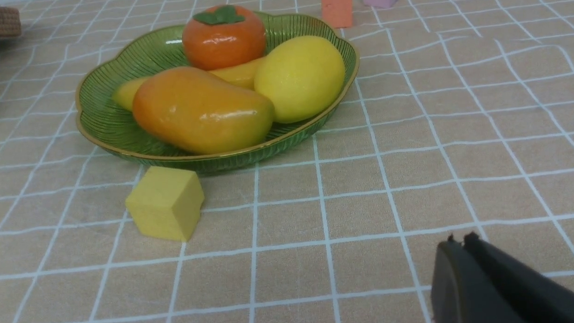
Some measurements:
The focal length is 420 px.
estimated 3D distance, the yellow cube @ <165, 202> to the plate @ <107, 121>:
6 inches
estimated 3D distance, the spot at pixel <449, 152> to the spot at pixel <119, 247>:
10 inches
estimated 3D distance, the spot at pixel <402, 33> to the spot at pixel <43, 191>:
15 inches
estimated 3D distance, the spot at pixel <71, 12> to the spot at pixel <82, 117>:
15 inches
